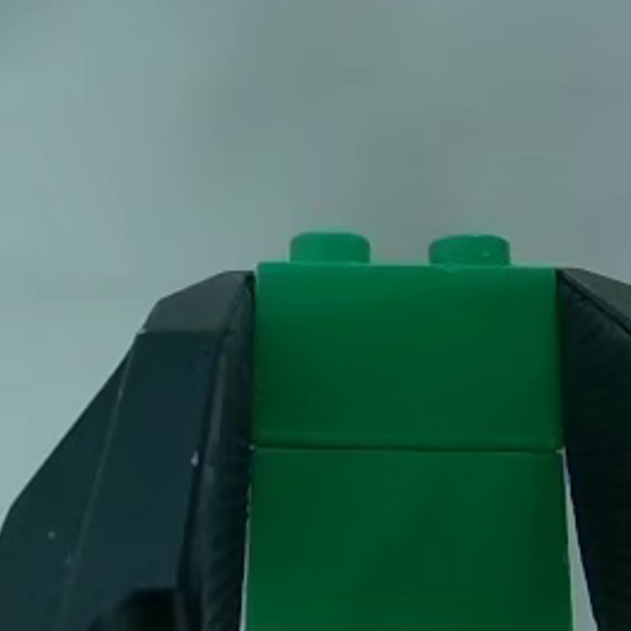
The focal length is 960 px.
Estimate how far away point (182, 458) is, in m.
0.064
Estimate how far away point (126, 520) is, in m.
0.061
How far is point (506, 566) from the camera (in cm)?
8.8
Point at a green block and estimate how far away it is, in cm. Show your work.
Pixel: (373, 356)
Edge pixels: (406, 449), (409, 265)
Span in pixels = √((409 - 406)² + (449 - 265)²) = 184 px
Physical span ≈ 1.7 cm
Depth = focal length × physical span / span in pixels = 960 × 1.7 / 184 = 8.9 cm
